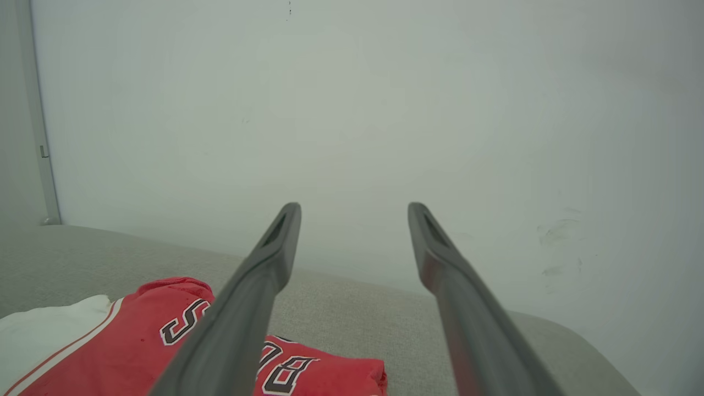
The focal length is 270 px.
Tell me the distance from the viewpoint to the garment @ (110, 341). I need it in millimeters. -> Estimated at 256 millimeters.
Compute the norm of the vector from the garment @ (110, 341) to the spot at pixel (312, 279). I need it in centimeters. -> approx 27.5 centimeters
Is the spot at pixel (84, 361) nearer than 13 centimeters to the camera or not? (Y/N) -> N.
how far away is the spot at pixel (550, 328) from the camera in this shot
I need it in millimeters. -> I'd say 434 millimeters.
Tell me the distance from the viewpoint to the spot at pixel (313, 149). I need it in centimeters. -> The spot at pixel (313, 149) sits about 61.9 centimeters away.
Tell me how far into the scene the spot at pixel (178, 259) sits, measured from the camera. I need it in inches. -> It's roughly 18.5 inches from the lens.
